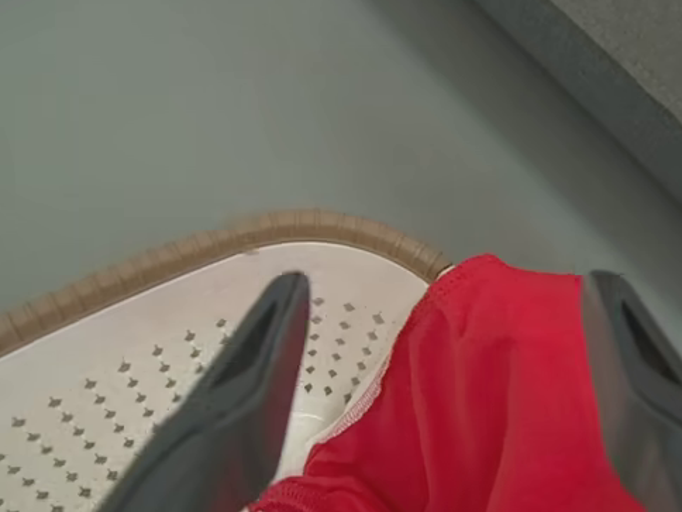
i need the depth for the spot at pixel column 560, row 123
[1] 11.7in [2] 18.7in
2
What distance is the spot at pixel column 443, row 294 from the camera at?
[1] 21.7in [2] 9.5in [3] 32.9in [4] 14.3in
2
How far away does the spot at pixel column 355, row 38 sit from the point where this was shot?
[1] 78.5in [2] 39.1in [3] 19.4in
3
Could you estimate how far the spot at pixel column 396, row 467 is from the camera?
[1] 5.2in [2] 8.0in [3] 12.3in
3
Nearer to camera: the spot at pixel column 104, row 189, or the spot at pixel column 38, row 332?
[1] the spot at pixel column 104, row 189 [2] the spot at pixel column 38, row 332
2
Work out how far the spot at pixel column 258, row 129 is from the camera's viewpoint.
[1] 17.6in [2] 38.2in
1
